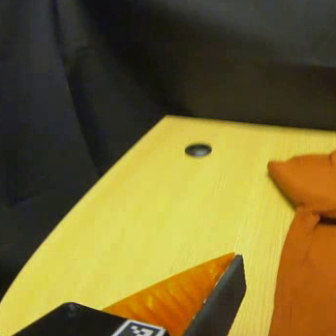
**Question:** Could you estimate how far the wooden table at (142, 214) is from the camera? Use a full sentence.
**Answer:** Relative to the camera, the wooden table at (142, 214) sits at a depth of 46 centimeters.

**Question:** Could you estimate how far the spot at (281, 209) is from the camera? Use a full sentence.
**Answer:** Relative to the camera, the spot at (281, 209) sits at a depth of 42 centimeters.

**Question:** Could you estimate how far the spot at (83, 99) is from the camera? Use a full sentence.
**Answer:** Relative to the camera, the spot at (83, 99) sits at a depth of 75 centimeters.

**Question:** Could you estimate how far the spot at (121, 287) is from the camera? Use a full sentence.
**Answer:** Relative to the camera, the spot at (121, 287) sits at a depth of 35 centimeters.

